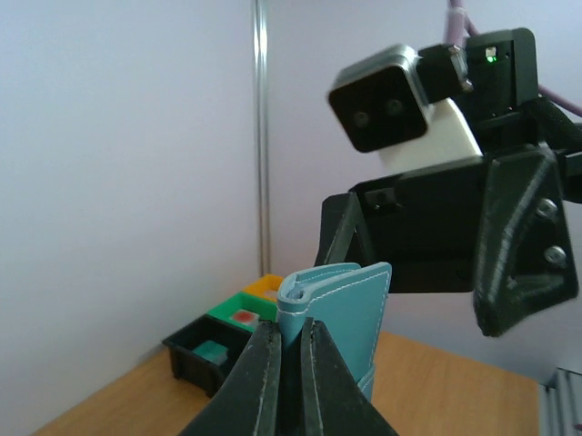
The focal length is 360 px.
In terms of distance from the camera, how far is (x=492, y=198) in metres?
0.14

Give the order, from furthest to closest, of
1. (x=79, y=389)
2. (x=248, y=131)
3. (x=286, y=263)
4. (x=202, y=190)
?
(x=286, y=263) > (x=248, y=131) > (x=202, y=190) > (x=79, y=389)

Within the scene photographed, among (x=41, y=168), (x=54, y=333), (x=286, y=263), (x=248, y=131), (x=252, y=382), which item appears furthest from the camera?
(x=286, y=263)

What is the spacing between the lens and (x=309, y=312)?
0.10 metres

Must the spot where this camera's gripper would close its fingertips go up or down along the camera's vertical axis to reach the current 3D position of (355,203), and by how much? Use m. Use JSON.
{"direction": "up", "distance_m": 0.040}

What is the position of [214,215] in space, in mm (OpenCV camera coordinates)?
(-181, 1, 872)

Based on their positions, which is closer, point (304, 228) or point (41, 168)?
point (41, 168)

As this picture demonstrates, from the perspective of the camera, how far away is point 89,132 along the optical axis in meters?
0.60

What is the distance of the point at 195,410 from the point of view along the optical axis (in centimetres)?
62.6

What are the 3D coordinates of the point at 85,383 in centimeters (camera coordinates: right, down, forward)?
(-37.6, 31.2, 65.2)

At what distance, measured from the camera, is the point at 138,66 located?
0.65m

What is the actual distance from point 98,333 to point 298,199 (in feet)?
1.80

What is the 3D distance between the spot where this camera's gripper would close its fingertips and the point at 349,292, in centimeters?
2.9

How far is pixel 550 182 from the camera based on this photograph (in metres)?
0.14

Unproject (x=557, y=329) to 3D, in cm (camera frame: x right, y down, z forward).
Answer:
(53.4, 22.6, 69.8)

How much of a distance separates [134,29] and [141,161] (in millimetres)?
236

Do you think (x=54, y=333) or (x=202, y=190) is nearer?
(x=54, y=333)

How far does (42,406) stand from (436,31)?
987 millimetres

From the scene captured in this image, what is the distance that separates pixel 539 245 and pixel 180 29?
0.76 metres

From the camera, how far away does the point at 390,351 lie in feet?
2.56

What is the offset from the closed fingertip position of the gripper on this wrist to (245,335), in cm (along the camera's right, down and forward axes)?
(-8.9, 21.9, 65.1)

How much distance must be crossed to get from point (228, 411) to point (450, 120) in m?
0.17

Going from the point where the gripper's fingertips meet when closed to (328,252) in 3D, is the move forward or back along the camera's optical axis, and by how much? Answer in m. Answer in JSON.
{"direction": "forward", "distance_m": 0.072}

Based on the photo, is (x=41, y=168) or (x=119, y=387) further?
(x=119, y=387)

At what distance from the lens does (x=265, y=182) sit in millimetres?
986

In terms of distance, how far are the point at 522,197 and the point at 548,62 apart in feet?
2.14

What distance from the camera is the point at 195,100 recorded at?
772mm
